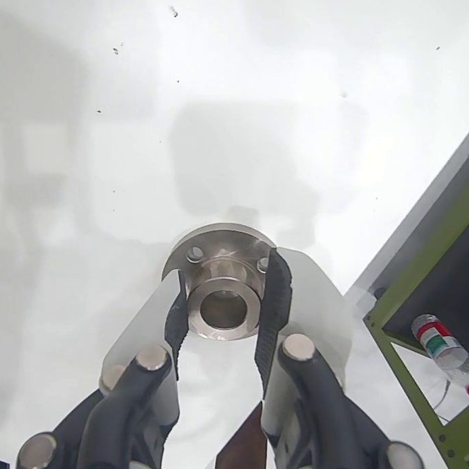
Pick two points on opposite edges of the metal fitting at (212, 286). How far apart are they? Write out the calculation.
Actual size ≈ 4.5 cm
Edges: (203, 336), (224, 224)
Size in the image = √((224 − 203)² + (336 − 224)²) = 114 px
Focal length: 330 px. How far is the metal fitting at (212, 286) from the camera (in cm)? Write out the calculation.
Depth = focal length × actual size / size in the image = 330 × 4.5 / 114 = 13.0 cm
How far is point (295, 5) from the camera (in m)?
0.097
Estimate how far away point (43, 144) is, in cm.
12.0
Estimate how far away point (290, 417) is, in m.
0.081
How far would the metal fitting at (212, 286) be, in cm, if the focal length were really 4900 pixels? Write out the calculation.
Depth = focal length × actual size / size in the image = 4900 × 4.5 / 114 = 193.4 cm
